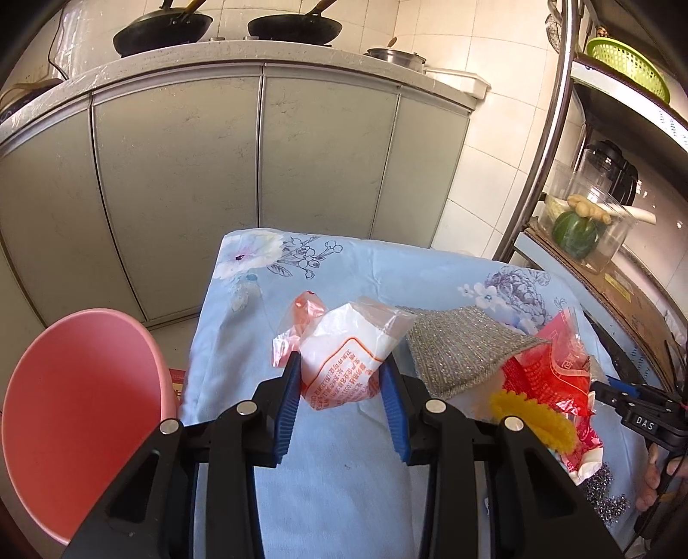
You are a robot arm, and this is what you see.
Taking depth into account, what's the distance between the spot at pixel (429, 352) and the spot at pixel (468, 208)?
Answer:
0.971m
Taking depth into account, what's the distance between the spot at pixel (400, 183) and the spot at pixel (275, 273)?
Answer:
0.729m
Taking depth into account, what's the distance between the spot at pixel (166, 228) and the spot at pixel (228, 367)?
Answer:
0.542m
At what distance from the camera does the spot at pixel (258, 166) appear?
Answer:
0.567m
